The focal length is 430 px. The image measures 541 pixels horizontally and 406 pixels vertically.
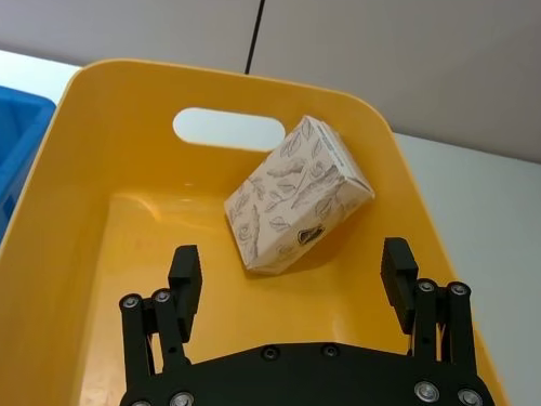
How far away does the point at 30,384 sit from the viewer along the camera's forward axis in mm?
191

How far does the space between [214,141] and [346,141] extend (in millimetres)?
151

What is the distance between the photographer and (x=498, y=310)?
1.177ft

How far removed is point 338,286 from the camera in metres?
0.32

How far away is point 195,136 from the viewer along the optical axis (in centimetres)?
40.2

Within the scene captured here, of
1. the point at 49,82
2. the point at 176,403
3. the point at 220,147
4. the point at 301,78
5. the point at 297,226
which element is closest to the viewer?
the point at 176,403

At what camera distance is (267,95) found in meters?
0.28

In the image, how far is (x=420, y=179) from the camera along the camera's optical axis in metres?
0.45

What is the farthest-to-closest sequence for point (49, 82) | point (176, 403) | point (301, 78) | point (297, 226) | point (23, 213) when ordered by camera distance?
point (301, 78)
point (49, 82)
point (297, 226)
point (23, 213)
point (176, 403)

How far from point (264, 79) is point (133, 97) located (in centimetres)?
8.6

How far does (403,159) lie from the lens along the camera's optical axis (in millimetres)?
258

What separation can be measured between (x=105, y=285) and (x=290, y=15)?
29.6 cm

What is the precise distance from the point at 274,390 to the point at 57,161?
0.17m

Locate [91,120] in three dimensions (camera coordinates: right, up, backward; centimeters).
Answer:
(-11.2, 5.1, -26.7)

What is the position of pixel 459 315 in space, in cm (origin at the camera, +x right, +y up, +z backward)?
(6.5, -3.9, -14.4)

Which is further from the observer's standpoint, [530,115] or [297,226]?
[530,115]

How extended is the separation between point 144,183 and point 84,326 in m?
0.12

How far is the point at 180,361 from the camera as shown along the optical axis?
13.2cm

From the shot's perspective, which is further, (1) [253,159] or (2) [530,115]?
(2) [530,115]

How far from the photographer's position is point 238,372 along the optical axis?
11.3 centimetres

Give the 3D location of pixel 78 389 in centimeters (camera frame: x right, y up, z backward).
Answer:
(-10.6, -10.2, -23.3)

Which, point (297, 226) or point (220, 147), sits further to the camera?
point (220, 147)

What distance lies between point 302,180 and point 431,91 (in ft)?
0.89
